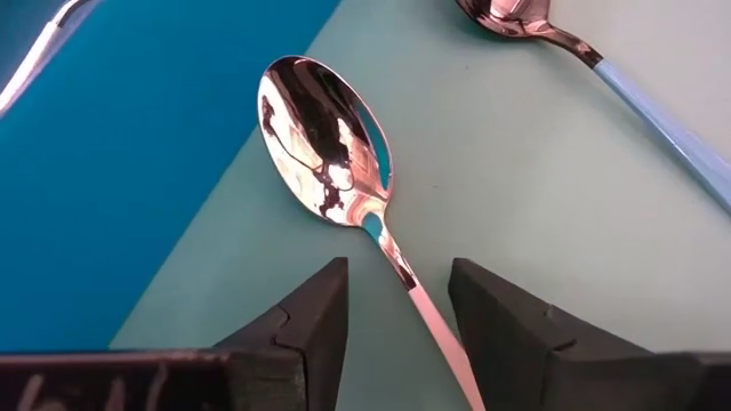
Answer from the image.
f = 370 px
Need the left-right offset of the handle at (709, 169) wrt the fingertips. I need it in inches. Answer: right by 3.5 inches
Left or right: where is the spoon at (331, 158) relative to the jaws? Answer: left
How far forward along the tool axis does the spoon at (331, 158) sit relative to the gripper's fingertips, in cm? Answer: 0.8 centimeters
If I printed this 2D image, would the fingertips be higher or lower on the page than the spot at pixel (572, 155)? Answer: lower
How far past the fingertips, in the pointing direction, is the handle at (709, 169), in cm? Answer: 0.7 centimeters
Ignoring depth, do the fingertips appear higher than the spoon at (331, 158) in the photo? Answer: no
